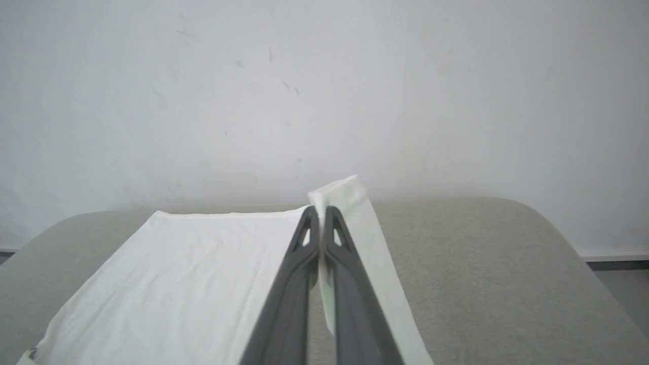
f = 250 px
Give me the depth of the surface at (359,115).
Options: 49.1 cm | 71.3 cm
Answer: 49.1 cm
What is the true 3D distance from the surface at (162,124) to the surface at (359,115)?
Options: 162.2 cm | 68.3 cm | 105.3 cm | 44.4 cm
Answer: 44.4 cm
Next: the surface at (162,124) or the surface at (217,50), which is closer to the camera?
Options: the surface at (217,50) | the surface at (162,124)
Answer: the surface at (217,50)
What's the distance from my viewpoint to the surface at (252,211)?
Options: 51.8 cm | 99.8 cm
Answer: 51.8 cm
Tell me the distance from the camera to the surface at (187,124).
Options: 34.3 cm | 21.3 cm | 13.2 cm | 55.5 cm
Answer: 55.5 cm
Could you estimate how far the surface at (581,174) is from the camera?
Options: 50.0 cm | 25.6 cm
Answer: 50.0 cm
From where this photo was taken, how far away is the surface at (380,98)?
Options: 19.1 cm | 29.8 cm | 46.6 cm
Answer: 46.6 cm
